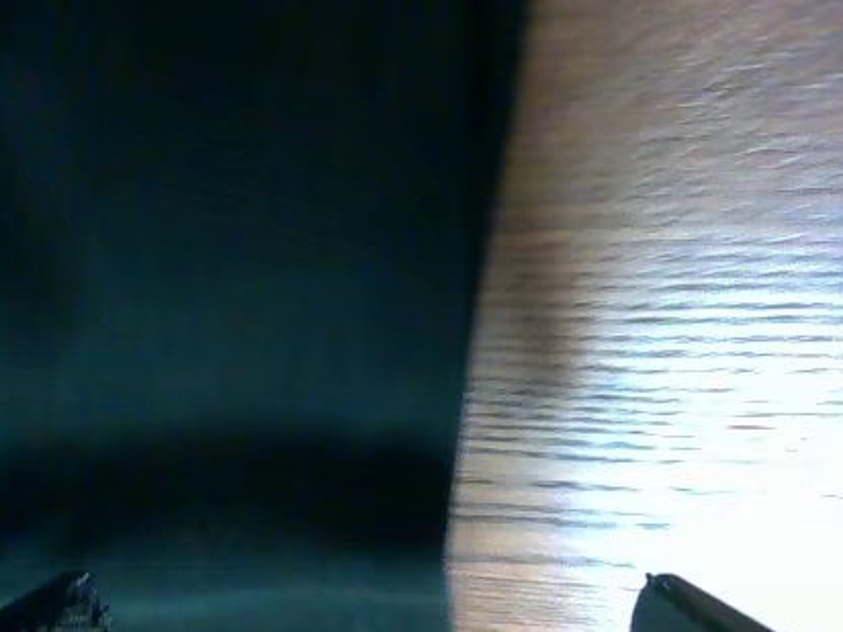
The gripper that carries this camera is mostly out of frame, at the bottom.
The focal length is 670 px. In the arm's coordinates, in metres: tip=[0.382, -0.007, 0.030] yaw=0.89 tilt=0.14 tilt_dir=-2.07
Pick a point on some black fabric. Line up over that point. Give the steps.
Black fabric: at (103, 217)
Spot straight below the gripper: (394, 467)
Error right in the image: about -0.051 m
Error up in the image: about 0.047 m
Image right, in the arm's axes = (cos(yaw), sin(yaw)) = (cos(0.89), sin(0.89)) = (0.629, 0.777)
Image up, in the arm's axes = (-sin(yaw), cos(yaw)) = (-0.777, 0.629)
Move = error right * image right + error up * image up = -0.051 * (0.629, 0.777) + 0.047 * (-0.777, 0.629) = (-0.069, -0.010) m
Target = tip + move = (0.382, -0.007) + (-0.069, -0.010) = (0.313, -0.017) m
Distance to move = sqrt((-0.069)^2 + (-0.010)^2) = 0.070 m
Lined up before the move (within 0.02 m)? 0.070 >= 0.02, so no
